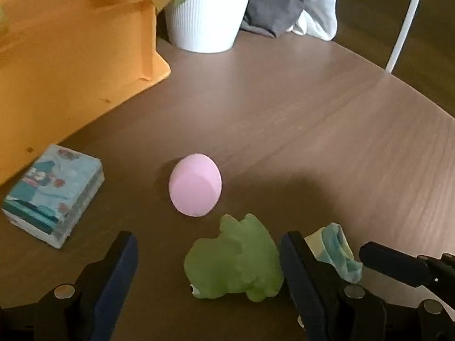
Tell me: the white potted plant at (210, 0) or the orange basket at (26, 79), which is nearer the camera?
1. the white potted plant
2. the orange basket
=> 2.
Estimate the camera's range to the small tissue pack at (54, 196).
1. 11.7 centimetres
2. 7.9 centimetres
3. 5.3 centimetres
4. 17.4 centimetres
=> 4.
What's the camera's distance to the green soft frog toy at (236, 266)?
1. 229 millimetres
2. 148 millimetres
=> 2.
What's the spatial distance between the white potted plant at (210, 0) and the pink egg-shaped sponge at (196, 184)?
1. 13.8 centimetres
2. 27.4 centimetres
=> 2.
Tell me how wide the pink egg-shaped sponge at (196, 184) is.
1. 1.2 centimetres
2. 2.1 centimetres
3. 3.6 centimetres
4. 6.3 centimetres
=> 3.
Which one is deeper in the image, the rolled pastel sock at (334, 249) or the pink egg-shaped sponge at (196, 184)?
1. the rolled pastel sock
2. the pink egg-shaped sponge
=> 2.
